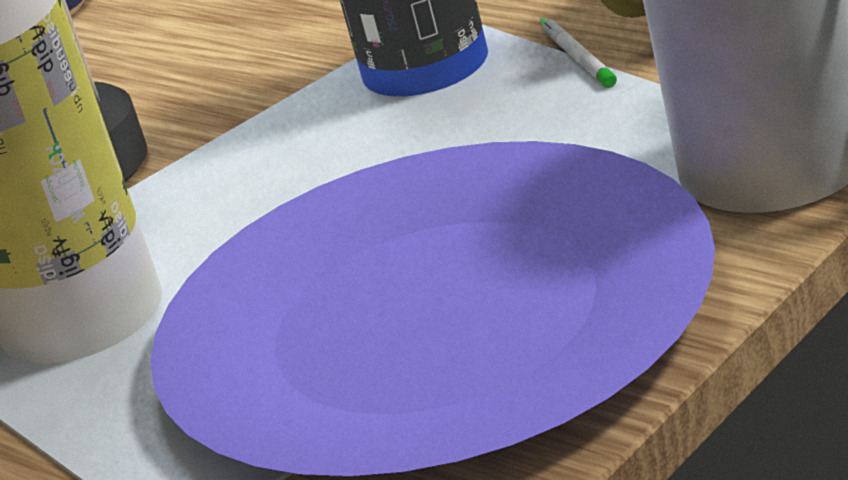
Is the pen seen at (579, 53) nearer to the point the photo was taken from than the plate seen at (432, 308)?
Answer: no
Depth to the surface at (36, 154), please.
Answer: 910 millimeters
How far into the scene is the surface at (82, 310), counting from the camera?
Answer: 948 millimeters
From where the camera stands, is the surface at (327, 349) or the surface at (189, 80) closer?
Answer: the surface at (327, 349)
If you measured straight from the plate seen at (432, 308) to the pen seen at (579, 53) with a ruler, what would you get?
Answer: 210 millimeters
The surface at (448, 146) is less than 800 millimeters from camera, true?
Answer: no
